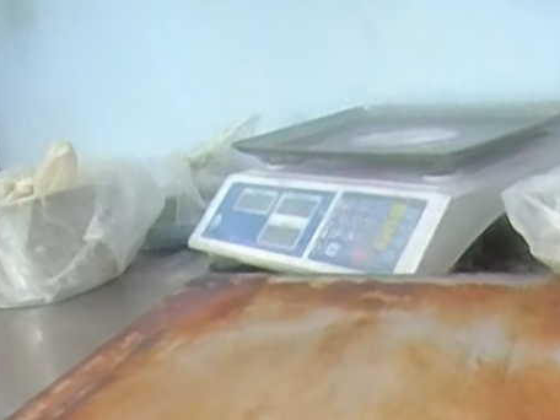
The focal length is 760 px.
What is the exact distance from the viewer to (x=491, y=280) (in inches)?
21.53

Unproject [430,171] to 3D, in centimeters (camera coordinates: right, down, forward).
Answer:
(14.1, -3.6, 70.8)

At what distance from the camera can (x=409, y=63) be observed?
1.24 metres

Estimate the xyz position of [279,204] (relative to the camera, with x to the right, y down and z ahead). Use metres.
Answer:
(-0.001, -0.006, 0.789)

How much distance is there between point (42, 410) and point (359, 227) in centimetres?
32.6

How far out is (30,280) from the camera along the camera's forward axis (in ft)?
2.73

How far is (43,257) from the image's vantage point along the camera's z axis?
827 millimetres

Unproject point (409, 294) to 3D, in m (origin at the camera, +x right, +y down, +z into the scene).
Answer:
(0.093, 0.061, 0.544)

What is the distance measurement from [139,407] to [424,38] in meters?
0.93

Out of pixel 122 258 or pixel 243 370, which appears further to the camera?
pixel 122 258

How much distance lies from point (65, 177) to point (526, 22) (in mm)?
846

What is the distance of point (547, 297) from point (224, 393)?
22.5cm

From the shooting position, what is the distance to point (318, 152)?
0.85 meters

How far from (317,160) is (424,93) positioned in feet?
1.71

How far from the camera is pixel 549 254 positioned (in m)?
0.53

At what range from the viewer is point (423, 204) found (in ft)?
2.14

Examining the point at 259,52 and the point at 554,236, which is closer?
the point at 554,236

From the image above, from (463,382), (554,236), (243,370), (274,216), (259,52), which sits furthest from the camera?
(259,52)

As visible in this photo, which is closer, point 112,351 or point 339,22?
point 112,351

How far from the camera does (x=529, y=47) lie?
1.31 m

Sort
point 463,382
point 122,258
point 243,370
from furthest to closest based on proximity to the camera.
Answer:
point 122,258 > point 243,370 > point 463,382

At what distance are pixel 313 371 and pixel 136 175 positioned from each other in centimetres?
50.5

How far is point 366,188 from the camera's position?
0.74m
